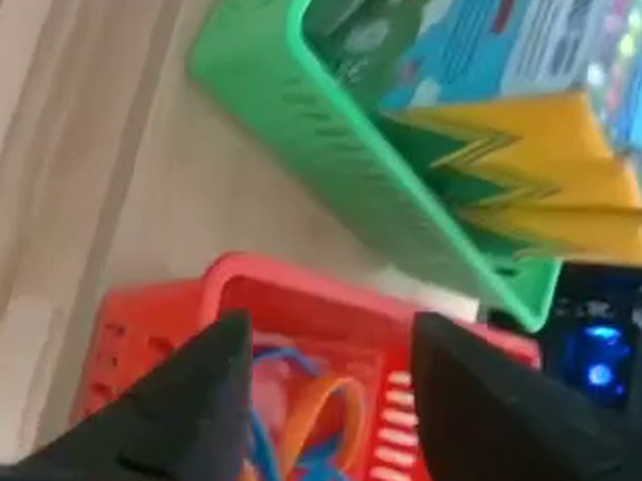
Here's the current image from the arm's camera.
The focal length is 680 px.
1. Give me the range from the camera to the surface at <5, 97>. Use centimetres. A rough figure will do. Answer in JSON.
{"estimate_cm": 29}
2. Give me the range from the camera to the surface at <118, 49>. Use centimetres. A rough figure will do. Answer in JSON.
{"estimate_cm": 33}
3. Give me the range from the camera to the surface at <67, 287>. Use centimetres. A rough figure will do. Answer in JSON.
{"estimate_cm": 32}
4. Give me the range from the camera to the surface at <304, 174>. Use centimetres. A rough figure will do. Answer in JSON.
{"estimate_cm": 22}
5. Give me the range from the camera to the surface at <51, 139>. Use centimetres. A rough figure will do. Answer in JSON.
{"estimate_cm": 31}
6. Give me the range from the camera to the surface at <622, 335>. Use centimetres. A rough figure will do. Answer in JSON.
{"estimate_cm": 219}
